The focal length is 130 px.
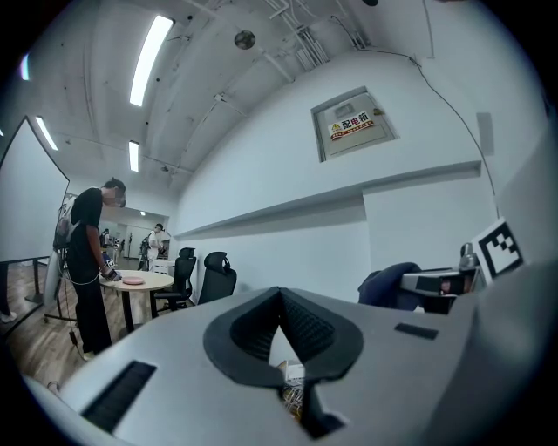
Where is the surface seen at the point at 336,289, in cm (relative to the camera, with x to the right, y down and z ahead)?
(33.4, 38.9, 68.1)

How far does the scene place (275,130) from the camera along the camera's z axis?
1.060m

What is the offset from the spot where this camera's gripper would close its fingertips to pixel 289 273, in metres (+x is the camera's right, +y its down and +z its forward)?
(0.066, 0.308, 0.796)

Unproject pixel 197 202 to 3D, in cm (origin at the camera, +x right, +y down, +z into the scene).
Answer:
(-148.4, -36.9, 214.3)

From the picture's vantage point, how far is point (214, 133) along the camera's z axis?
1.927m

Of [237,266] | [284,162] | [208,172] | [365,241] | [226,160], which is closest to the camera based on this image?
[365,241]

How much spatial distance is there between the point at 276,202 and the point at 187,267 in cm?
198.1

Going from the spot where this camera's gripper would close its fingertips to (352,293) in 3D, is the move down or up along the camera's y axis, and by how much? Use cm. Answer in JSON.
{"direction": "down", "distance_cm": 34.2}

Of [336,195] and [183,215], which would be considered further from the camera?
[183,215]

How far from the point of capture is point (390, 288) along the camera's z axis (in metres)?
0.148

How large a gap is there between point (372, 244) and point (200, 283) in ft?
8.219

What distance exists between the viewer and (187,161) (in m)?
2.556

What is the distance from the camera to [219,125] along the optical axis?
1.764 m

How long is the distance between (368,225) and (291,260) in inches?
21.90

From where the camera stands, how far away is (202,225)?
174.3 cm

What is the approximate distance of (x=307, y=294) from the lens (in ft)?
0.308

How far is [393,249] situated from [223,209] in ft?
4.782

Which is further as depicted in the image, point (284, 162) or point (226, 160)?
point (226, 160)

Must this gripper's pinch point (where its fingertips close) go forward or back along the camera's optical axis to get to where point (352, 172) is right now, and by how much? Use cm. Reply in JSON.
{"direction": "forward", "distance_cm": 46.9}

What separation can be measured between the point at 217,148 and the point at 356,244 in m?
2.521

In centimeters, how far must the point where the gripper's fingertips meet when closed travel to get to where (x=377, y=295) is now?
15.6

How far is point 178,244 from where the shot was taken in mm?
3504

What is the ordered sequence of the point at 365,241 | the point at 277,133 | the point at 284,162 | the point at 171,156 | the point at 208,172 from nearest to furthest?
1. the point at 365,241
2. the point at 284,162
3. the point at 277,133
4. the point at 208,172
5. the point at 171,156

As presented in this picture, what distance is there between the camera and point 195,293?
2.122 meters

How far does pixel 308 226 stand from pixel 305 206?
0.478 feet

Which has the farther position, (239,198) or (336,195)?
(239,198)

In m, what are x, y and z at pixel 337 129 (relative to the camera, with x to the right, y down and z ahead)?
(0.380, -0.612, 0.710)
